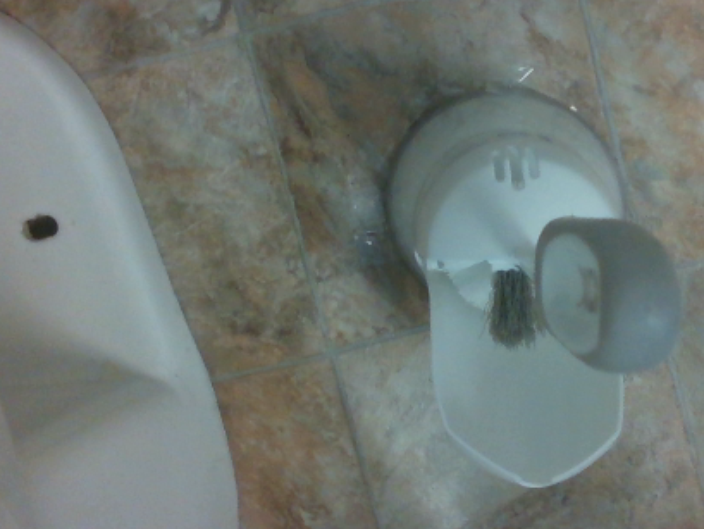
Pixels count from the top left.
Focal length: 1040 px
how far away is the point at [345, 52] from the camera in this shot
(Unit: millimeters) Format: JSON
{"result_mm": 596}
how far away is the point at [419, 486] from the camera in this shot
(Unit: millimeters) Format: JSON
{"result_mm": 630}
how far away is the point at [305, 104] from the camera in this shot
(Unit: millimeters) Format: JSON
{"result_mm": 603}
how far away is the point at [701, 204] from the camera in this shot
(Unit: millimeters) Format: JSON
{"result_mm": 582}
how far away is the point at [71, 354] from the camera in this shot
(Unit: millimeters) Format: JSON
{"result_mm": 621}
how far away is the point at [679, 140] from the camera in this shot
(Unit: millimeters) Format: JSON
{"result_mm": 578}
